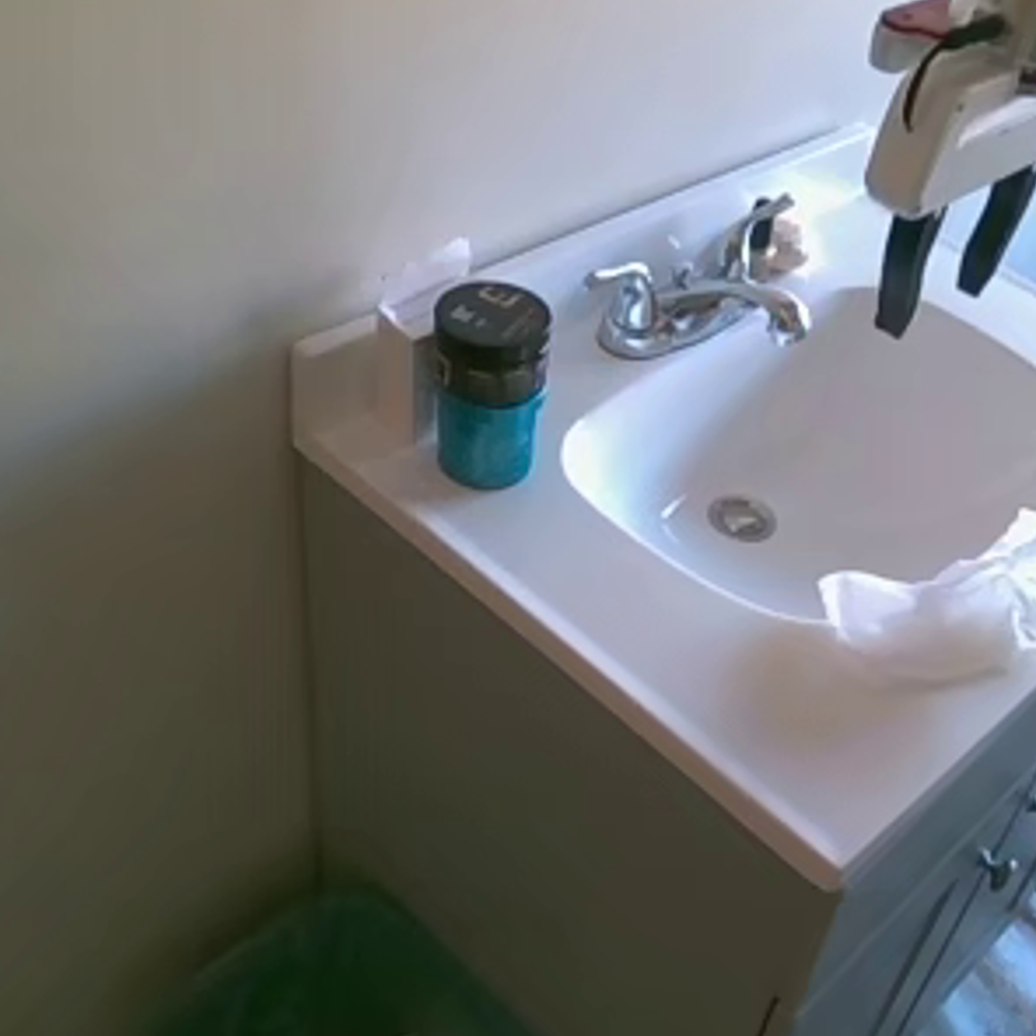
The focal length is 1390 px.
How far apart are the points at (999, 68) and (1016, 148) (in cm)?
7.0
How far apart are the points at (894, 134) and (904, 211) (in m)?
0.040
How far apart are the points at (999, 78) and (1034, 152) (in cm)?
9.2
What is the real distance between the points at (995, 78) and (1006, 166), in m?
0.075
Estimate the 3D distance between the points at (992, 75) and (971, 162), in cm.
4.9
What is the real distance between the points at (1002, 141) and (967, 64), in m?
0.063
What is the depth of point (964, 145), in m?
0.732
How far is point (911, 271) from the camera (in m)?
0.797
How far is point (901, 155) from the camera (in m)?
0.719
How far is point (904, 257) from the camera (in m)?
0.795
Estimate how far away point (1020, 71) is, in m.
0.732
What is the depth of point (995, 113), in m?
0.744
